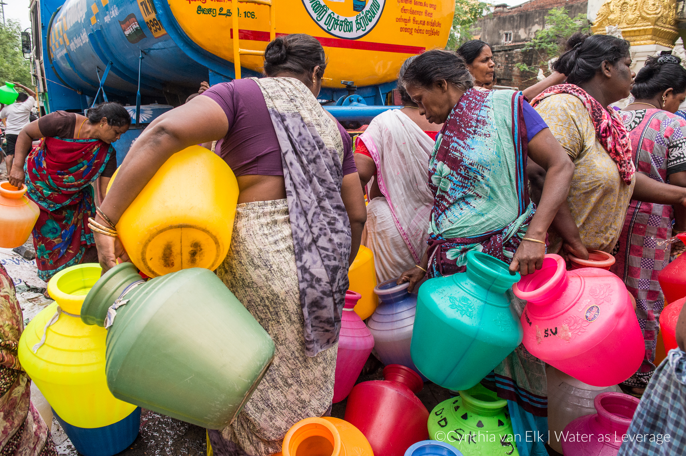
Width across the pink plastic water pot at 581,322, please. Answer in m. No need to be exact.
0.3
What's the real length of the yellow plastic water pot at 72,355, longest dimension? Answer in m. No need to be exact.
0.4
Depth of the yellow plastic water pot at 72,355 from the viewer? Answer in m. No need to be exact.
1.3
Distance, the pink plastic water pot at 581,322 to the yellow plastic water pot at 72,355? Answer in m. No need to be exact.
1.3
